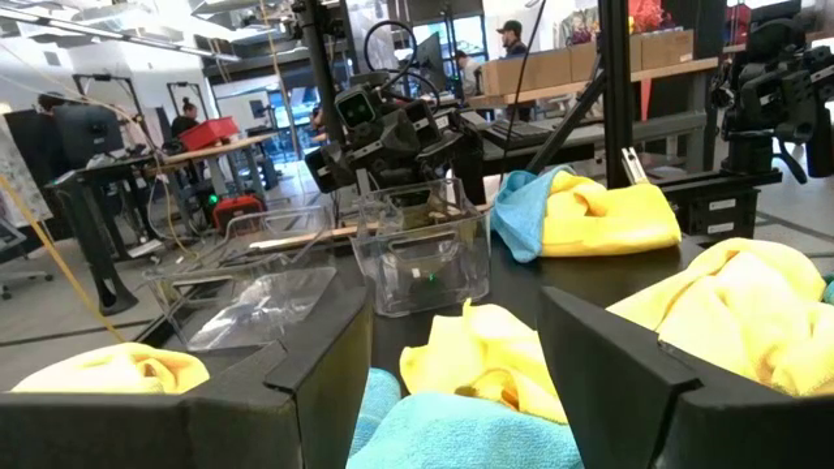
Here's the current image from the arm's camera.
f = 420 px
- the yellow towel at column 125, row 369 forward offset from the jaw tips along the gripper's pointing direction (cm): 18.2
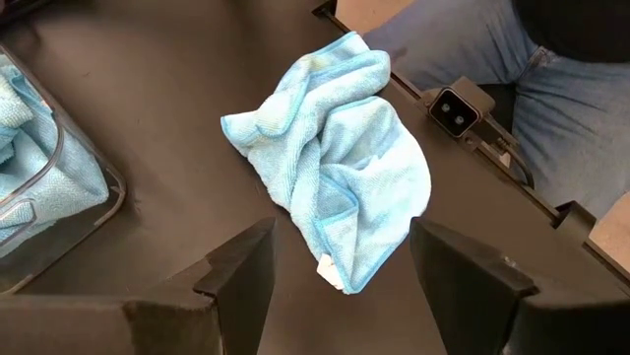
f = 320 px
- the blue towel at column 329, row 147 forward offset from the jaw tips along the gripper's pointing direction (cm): 18.8
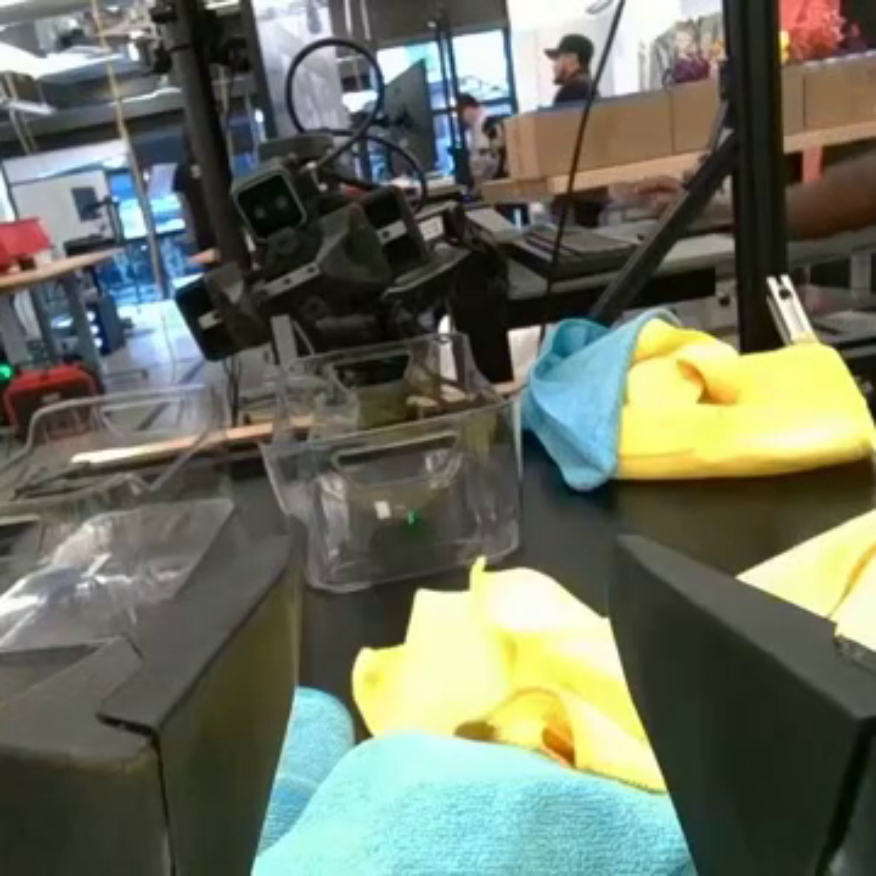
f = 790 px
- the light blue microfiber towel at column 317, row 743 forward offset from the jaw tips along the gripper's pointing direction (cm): 17.4
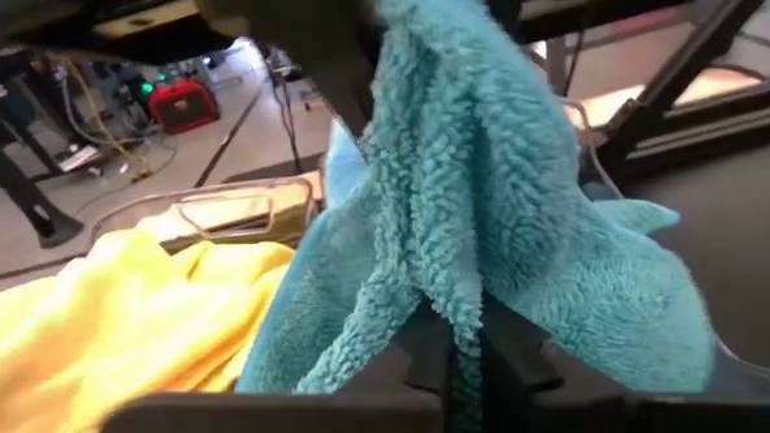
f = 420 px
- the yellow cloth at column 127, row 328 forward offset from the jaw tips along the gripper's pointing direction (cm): 6.0
